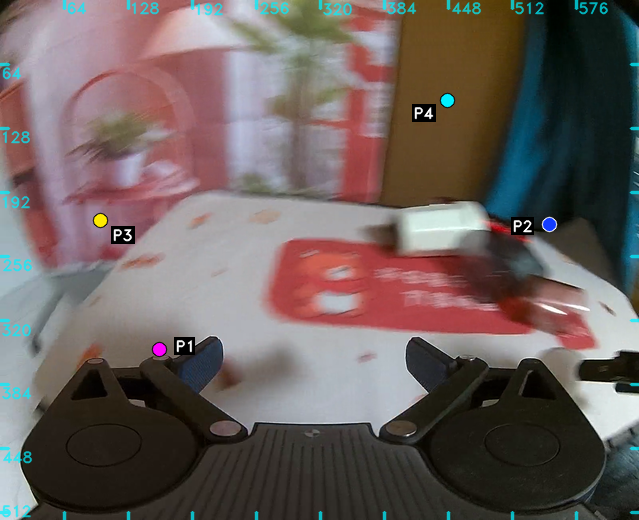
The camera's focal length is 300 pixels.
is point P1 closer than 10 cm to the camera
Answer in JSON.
{"result": false}
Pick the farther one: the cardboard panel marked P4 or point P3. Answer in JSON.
{"result": "point P3"}
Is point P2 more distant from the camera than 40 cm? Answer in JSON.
{"result": true}
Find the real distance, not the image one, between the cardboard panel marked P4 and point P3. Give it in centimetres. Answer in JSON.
{"result_cm": 98.3}
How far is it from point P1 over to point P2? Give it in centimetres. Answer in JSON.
{"result_cm": 80.7}
